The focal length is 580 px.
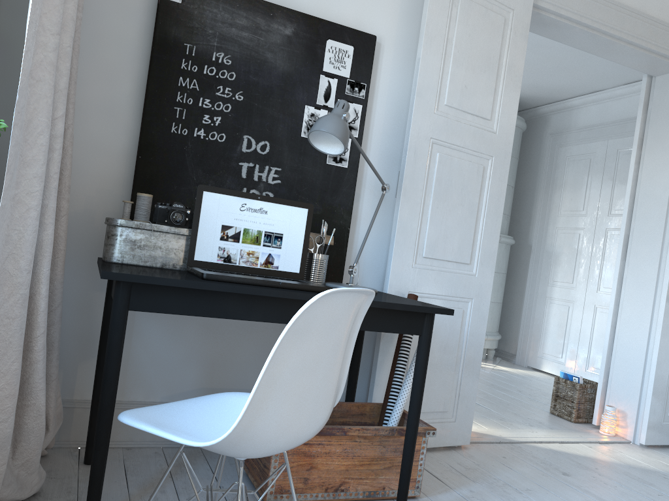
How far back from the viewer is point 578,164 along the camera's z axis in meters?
5.77

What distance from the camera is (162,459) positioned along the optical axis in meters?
2.27

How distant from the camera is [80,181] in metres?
2.25

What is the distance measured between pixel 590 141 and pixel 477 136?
342cm

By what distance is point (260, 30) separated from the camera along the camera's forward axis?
7.97 ft

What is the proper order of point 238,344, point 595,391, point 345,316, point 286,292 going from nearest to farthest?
1. point 345,316
2. point 286,292
3. point 238,344
4. point 595,391

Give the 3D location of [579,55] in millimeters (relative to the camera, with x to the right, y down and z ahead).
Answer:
(2034, -1705, 4803)

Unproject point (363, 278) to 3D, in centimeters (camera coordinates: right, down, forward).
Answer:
(14, 8, 276)

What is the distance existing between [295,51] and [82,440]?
6.00ft

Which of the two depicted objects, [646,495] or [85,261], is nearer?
[85,261]

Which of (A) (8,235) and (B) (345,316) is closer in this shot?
(B) (345,316)

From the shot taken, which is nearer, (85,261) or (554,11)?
(85,261)

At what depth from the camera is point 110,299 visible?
6.94 ft

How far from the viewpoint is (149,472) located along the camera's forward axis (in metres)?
2.13

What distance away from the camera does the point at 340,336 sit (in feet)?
4.39

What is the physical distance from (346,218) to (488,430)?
62.8 inches

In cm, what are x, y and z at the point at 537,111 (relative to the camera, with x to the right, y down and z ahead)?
(223, -164, 637)

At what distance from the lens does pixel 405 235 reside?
2.64 meters

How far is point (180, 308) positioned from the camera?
5.64 feet

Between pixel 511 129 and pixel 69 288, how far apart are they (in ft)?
7.19

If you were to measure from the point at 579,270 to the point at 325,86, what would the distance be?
13.0 feet

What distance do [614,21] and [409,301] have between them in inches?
88.3

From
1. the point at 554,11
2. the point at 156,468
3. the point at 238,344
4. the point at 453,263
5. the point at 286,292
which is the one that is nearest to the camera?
the point at 286,292
